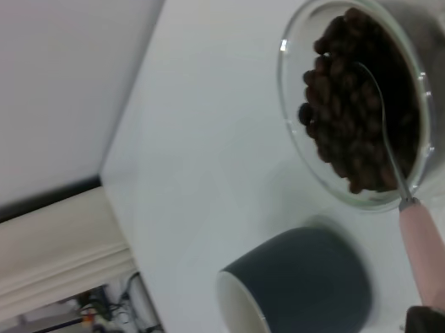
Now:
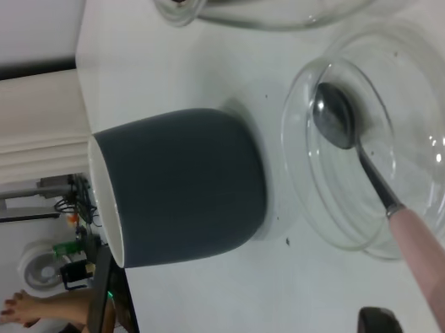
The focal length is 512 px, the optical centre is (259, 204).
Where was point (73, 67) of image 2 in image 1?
[99, 184]
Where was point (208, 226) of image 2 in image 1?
[334, 330]
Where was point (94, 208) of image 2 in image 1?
[115, 306]
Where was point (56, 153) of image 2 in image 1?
[96, 267]
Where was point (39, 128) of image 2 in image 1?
[78, 248]
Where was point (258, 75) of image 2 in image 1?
hidden
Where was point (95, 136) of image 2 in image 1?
[227, 274]
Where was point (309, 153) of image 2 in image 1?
hidden
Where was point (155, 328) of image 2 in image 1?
out of view
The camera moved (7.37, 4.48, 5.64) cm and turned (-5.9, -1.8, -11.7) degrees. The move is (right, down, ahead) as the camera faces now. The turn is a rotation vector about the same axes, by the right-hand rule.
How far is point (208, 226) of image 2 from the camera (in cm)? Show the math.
Same point in image 1: (334, 330)
Lens distortion: small
Corrected for the turn = (334, 330) rotated by (5.9, 1.8, 11.7) degrees = (327, 290)
Disparity in x = 327 - 208 = 119 px
Pixels from centre = 327 - 259 = 68 px
Depth = (focal length · move right - pixels from centre · move ahead) / disparity = (512 · 7.37 - 68 · 5.64) / 119 = (3773.44 - 383.52) / 119 = 3389.92 / 119 = 28.5 cm
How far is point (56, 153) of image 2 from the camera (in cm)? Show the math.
Same point in image 1: (96, 267)
Lens distortion: small
Corrected for the turn = (96, 267) rotated by (5.9, 1.8, 11.7) degrees = (110, 182)
Disparity in x = 110 - 56 = 54 px
Pixels from centre = 110 - 259 = -149 px
Depth = (focal length · move right - pixels from centre · move ahead) / disparity = (512 · 7.37 - (-149) · 5.64) / 54 = (3773.44 - (-840.36)) / 54 = 4613.8 / 54 = 85.4 cm
